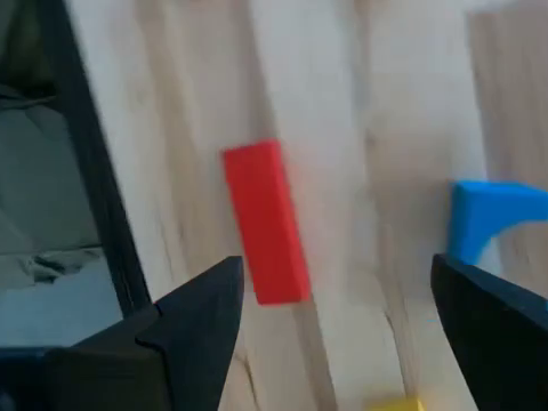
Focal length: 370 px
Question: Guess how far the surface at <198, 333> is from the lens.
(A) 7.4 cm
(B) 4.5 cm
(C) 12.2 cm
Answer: (A) 7.4 cm

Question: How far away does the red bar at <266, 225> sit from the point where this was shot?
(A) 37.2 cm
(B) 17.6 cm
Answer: (B) 17.6 cm

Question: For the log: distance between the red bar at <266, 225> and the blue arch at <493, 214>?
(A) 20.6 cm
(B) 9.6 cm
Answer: (B) 9.6 cm

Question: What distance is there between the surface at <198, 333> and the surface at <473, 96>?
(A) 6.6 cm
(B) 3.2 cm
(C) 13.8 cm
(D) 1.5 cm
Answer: (C) 13.8 cm

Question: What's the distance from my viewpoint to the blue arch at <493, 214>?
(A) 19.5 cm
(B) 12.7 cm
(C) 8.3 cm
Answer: (B) 12.7 cm

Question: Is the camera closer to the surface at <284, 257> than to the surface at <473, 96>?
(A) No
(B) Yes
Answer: (A) No

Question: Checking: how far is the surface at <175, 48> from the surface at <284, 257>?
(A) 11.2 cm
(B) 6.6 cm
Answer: (A) 11.2 cm

